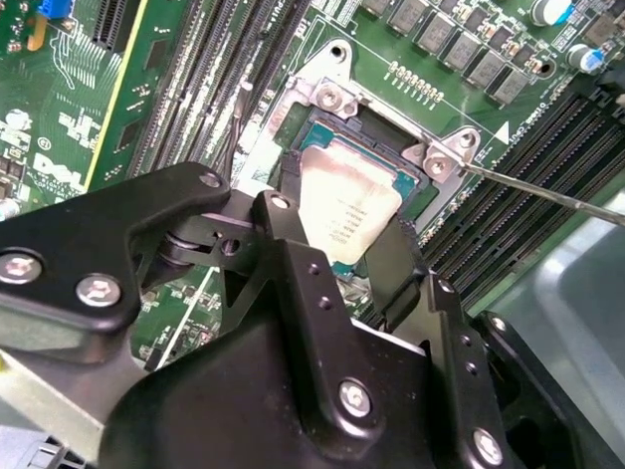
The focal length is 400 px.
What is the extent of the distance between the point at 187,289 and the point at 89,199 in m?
0.118

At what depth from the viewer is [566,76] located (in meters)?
0.130

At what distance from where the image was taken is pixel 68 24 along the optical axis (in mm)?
132

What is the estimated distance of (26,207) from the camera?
0.562 feet

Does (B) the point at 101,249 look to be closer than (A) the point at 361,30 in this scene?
Yes

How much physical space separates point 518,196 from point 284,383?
0.128 meters

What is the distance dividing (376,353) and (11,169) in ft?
0.546

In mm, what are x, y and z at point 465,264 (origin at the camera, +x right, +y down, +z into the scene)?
(66, 13, 170)

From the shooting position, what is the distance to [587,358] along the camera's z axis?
13.4 cm

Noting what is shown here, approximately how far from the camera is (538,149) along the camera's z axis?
0.143m

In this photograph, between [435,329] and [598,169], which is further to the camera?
[598,169]

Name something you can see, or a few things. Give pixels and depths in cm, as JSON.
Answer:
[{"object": "thin socket lever", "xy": [550, 194], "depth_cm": 10.7}, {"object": "cpu", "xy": [348, 208], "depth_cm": 15.3}]

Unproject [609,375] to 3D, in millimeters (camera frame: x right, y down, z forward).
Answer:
(95, 45, 126)

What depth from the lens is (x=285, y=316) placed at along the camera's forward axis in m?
0.076

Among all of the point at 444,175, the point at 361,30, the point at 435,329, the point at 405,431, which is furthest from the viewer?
the point at 444,175

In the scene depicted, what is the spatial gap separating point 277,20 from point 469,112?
0.073m

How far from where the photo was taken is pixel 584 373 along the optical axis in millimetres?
133

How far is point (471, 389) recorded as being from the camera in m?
0.078
